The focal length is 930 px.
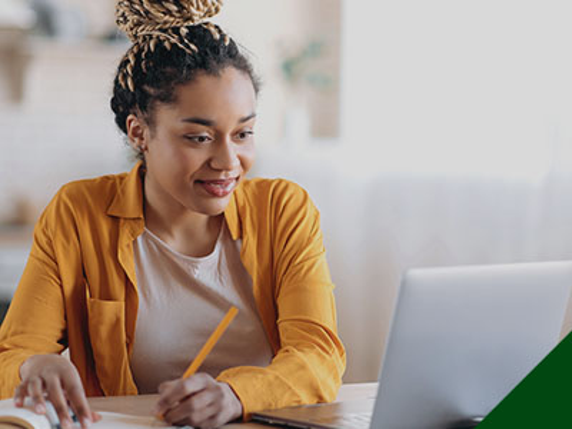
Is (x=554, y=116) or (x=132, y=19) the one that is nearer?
(x=132, y=19)

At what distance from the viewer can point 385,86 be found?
3395 millimetres

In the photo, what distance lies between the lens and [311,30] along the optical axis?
11.9 feet

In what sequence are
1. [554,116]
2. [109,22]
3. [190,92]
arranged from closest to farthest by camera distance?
[190,92] < [554,116] < [109,22]

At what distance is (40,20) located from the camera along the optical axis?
3.64 metres

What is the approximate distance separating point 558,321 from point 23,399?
2.22 feet

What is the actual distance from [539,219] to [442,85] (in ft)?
1.94

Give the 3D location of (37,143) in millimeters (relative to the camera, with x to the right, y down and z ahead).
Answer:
(-1033, -295, 3857)

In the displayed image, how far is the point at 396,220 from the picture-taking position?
343 centimetres

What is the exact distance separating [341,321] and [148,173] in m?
1.89

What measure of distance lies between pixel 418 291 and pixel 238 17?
2.78 metres

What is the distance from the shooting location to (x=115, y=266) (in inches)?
63.3

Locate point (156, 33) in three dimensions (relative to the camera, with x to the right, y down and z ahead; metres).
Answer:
(-0.23, -0.32, 1.63)

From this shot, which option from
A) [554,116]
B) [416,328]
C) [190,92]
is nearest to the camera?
[416,328]

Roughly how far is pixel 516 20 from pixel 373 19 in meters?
0.51

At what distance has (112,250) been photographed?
162 centimetres

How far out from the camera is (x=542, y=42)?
3.24 metres

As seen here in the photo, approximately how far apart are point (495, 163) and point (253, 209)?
5.97 feet

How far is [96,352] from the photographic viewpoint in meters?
1.58

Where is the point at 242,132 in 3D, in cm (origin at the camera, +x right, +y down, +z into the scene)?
(-7, -14, 157)

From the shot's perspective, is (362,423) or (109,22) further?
(109,22)

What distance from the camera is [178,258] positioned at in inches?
64.9

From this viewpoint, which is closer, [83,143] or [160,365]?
[160,365]
